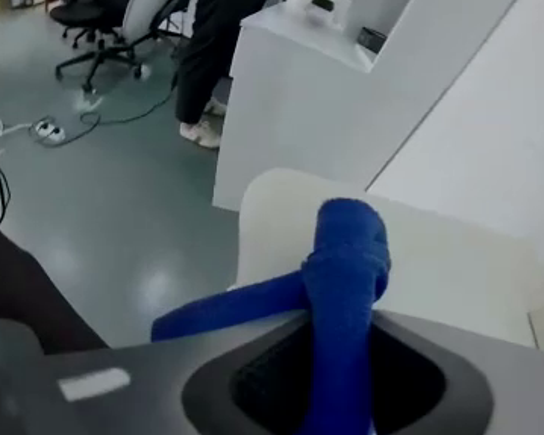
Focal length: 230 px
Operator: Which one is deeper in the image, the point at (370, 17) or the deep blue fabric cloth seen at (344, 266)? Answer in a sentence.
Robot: The point at (370, 17) is deeper.
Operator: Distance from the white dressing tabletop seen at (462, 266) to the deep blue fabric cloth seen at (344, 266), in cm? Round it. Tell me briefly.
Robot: Close to 18 centimeters.
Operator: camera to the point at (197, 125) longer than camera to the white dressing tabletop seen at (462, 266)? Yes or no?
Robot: Yes.
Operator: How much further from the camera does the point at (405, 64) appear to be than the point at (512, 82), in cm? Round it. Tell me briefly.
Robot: Approximately 19 centimeters.
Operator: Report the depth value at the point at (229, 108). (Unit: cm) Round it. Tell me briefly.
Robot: Maybe 68 centimeters.
